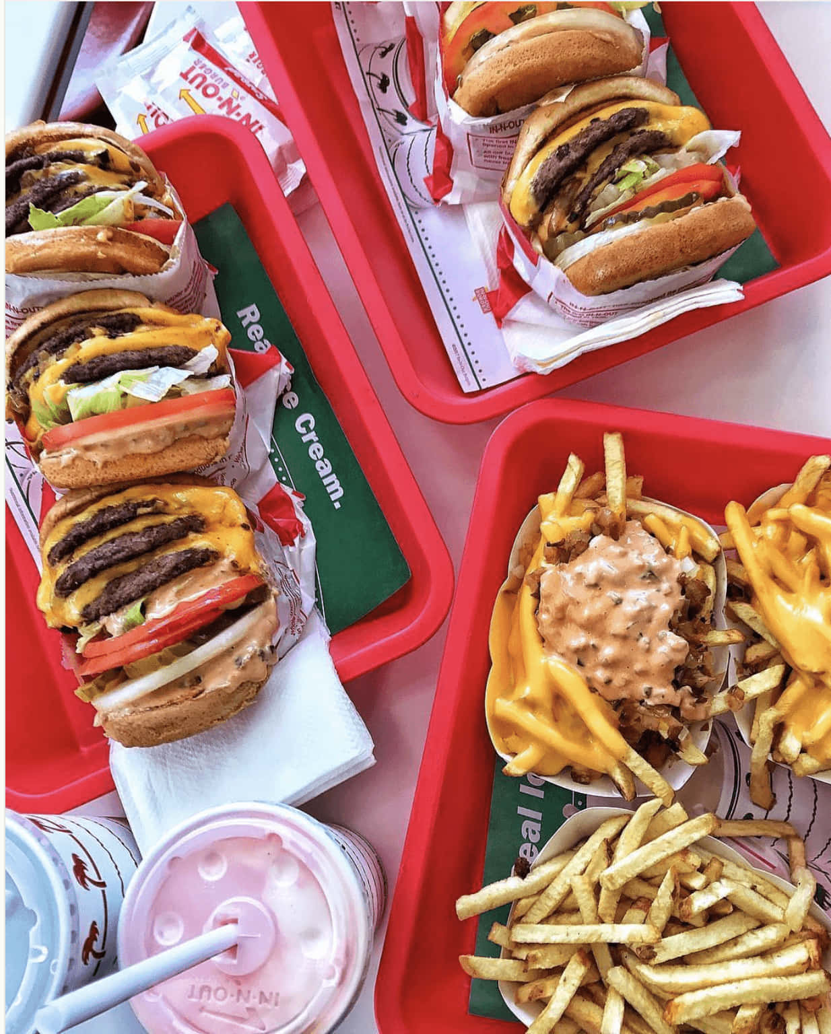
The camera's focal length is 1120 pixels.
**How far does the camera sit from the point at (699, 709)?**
504mm.

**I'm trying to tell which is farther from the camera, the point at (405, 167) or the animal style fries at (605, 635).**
The point at (405, 167).

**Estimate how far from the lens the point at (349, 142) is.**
620mm.

